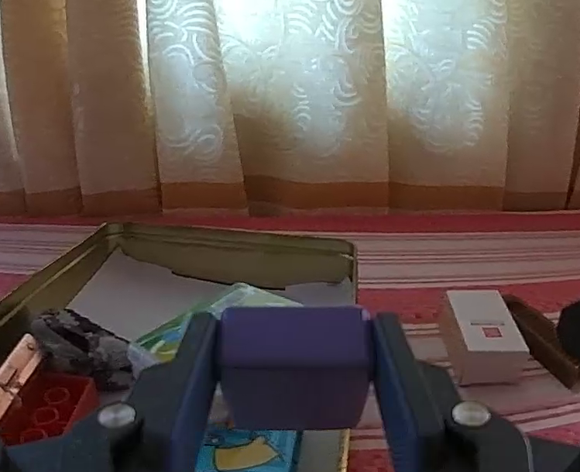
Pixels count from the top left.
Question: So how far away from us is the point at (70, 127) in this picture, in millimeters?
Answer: Its depth is about 461 mm.

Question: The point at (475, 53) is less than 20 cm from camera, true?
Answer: No

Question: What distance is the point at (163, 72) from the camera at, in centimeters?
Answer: The camera is 43.5 cm from the point at (163, 72).

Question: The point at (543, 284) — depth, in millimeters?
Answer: Approximately 376 mm.

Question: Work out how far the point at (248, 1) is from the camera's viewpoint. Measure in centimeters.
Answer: Roughly 46.0 cm.

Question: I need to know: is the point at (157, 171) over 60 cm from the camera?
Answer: No

